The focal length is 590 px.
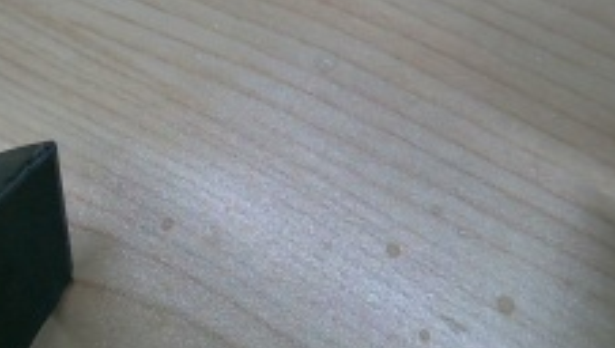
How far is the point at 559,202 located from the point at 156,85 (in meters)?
0.08

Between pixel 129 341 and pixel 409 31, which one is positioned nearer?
pixel 129 341

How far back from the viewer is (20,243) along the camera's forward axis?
0.07 m

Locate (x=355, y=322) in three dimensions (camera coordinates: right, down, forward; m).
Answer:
(0.007, 0.023, 0.096)

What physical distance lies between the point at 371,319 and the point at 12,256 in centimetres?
5.3

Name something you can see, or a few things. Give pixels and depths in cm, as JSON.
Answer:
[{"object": "table", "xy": [268, 69], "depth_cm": 11.3}]

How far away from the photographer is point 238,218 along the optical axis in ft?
0.33

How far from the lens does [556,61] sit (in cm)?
11.4

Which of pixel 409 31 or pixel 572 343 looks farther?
pixel 409 31

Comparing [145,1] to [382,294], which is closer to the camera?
[382,294]

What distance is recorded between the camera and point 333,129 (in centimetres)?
10.8

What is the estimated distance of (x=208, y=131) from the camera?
4.25 inches

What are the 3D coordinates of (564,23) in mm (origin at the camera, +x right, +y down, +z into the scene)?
(52, -30, 117)

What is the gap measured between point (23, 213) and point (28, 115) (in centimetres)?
4.2

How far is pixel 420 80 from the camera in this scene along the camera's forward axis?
0.367ft

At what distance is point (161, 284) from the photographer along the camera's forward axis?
0.10 m

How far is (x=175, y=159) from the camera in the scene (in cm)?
10.6
